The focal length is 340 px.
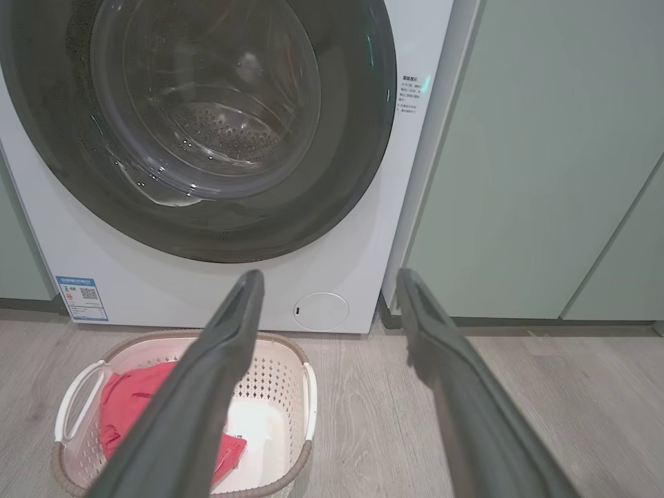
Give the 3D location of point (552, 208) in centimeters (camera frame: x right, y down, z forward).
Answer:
(39.7, -7.3, 59.8)

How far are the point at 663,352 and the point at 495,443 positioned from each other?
1183 millimetres

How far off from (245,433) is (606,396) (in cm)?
75.5

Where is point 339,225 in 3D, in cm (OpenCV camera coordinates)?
(1.4, -4.1, 57.9)

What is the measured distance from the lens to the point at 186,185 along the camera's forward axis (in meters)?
0.543

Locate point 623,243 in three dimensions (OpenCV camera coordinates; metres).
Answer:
(0.592, -0.012, 0.661)

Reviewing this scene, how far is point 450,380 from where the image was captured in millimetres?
70

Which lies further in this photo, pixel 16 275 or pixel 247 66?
pixel 16 275

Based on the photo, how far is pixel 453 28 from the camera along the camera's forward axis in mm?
427

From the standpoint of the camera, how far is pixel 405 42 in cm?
42.5

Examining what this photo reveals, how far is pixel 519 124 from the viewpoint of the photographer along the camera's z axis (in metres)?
0.502

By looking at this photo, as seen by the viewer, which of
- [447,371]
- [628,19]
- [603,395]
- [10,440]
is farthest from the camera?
[603,395]

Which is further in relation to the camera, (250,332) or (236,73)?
(236,73)

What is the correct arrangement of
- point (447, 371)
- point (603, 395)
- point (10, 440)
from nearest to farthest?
1. point (447, 371)
2. point (10, 440)
3. point (603, 395)

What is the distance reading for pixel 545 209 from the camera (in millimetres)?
597

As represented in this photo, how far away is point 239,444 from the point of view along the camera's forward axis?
20.91 inches

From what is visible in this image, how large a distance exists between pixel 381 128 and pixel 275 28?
0.186 metres

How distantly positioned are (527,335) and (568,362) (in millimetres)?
105

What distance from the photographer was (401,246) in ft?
2.104

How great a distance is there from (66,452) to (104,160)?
37.1cm

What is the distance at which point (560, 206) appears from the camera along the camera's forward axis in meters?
0.596

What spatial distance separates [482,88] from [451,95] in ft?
0.145

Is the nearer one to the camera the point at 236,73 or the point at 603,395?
the point at 236,73
